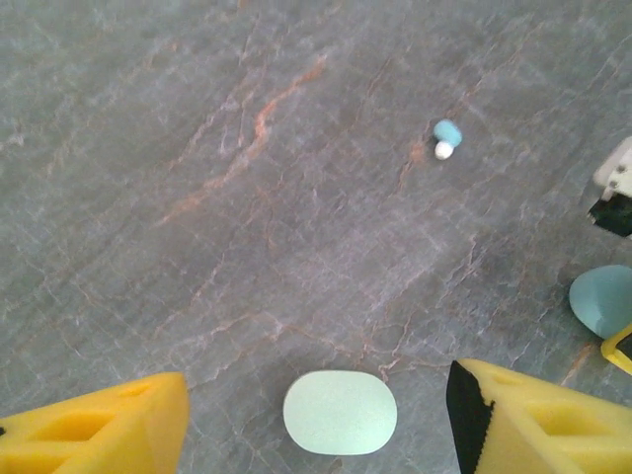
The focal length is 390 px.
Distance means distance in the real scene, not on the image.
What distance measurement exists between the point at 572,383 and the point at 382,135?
0.201 metres

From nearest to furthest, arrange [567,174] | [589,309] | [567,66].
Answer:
[589,309] < [567,174] < [567,66]

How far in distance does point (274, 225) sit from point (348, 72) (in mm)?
137

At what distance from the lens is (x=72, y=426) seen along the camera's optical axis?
7.0cm

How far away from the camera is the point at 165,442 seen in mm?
81

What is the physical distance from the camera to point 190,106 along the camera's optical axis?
0.279 meters

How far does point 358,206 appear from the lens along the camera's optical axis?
0.862 ft

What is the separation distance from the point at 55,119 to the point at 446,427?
32.3 centimetres

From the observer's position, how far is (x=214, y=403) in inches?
8.61

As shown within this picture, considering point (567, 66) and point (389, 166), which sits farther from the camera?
point (567, 66)

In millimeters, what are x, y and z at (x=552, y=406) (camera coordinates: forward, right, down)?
(68, 42, 30)

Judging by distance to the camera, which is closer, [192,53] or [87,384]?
[87,384]

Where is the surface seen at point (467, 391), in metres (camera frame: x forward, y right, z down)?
(0.078, 0.032, 0.031)

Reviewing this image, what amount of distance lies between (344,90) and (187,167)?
0.129m

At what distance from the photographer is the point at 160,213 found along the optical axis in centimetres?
25.2

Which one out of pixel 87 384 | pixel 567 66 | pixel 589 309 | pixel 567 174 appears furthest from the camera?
pixel 567 66

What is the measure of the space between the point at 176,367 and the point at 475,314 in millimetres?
185

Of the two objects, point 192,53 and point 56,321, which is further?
point 192,53

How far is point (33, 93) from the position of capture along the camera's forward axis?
0.273 m

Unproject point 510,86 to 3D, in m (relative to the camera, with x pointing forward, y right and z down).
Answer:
(0.304, 0.157, -0.120)

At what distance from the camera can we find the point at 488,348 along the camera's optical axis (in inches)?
9.40

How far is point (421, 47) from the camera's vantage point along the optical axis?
12.22 inches

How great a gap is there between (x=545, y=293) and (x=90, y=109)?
33.6 centimetres
